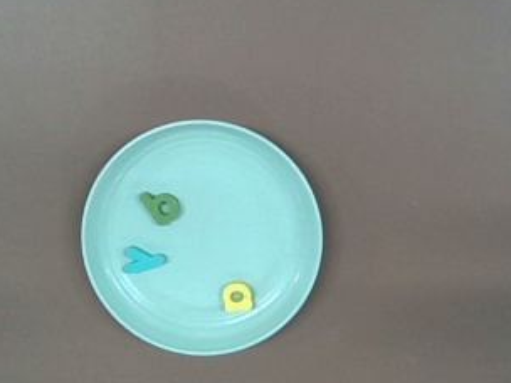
The pale mint-green plate — how wide is it in reality? In m, please. Round it.
0.20 metres.

Could you estimate how far the pale mint-green plate is from the camera? In m, please. Round it.
0.55 metres.

